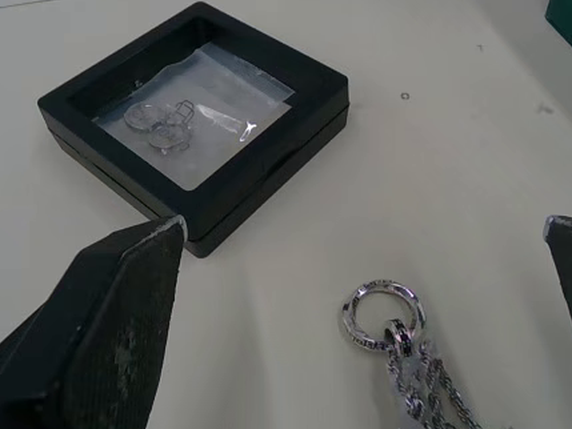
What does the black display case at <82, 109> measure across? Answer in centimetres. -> 7.0
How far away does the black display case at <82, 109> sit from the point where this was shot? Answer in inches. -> 6.5
